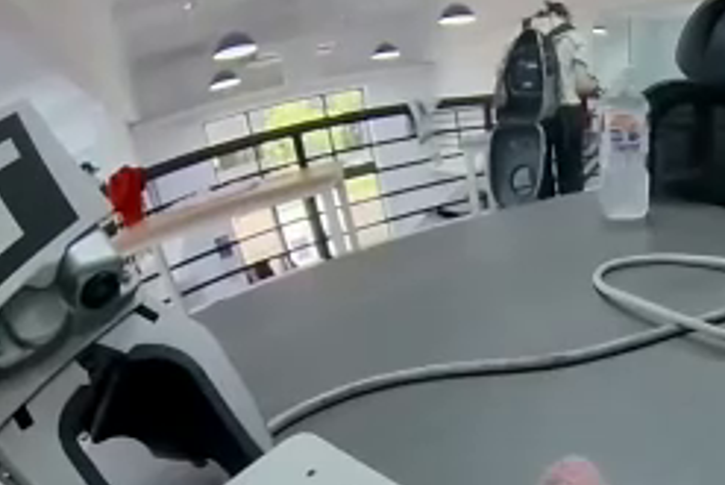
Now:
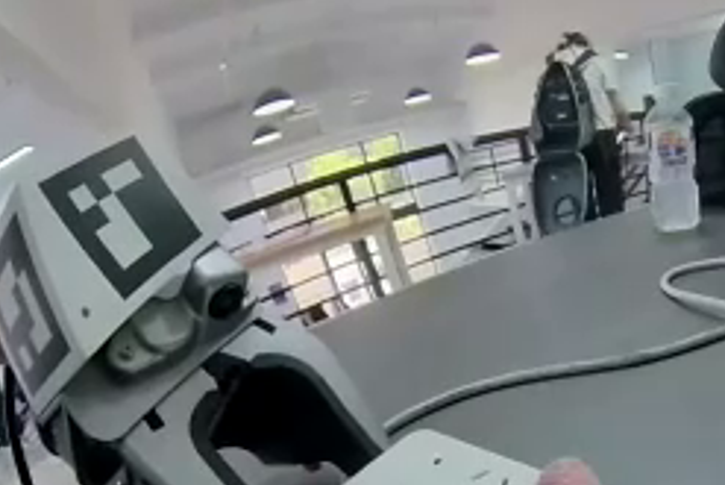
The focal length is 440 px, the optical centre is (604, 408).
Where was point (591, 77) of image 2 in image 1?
[563, 50]
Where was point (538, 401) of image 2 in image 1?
[440, 401]
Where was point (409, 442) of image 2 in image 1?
[288, 446]
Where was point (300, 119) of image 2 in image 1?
[262, 66]
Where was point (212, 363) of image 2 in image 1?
[88, 354]
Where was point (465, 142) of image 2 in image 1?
[428, 104]
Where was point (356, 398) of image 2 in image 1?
[241, 393]
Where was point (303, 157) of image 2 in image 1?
[262, 105]
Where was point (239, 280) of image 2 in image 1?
[114, 267]
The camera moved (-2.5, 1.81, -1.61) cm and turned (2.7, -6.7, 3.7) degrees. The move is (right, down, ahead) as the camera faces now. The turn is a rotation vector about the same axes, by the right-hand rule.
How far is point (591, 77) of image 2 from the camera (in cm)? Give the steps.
In image 1: (563, 50)
Lens distortion: too large to triangulate
Depth ≈ 180.2 cm
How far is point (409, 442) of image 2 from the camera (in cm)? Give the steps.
In image 1: (288, 446)
Lens distortion: too large to triangulate
Depth ≈ 20.8 cm
